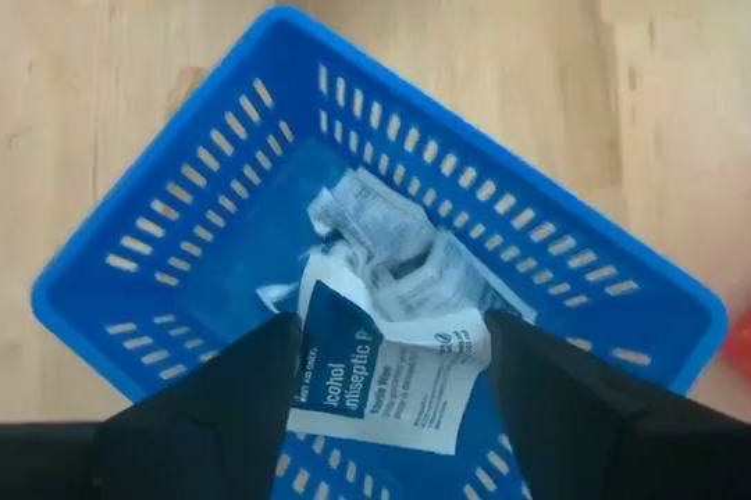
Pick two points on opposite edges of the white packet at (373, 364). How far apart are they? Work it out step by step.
Physical size ≈ 4.2 cm
Edges: (308, 353), (474, 381)
Apparent size = sqrt((474 - 308)^2 + (381 - 353)^2) = 168 px
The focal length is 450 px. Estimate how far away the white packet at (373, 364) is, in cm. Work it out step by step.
Distance = focal length * physical size / apparent size = 450 * 4.2 / 168 = 11.2 cm
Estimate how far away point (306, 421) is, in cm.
11.8
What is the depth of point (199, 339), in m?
0.17
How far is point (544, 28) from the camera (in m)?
0.19
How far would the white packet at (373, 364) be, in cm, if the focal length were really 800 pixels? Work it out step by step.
Distance = focal length * physical size / apparent size = 800 * 4.2 / 168 = 20.0 cm
